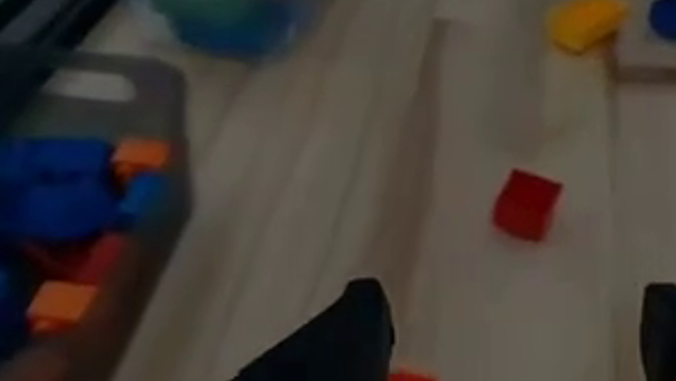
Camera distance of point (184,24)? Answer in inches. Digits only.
21.5
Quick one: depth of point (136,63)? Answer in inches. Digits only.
16.5
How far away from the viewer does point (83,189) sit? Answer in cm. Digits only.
40.9
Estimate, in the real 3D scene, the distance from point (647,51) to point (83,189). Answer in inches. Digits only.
15.8
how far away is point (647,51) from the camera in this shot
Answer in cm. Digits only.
53.8
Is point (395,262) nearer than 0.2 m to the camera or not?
Nope
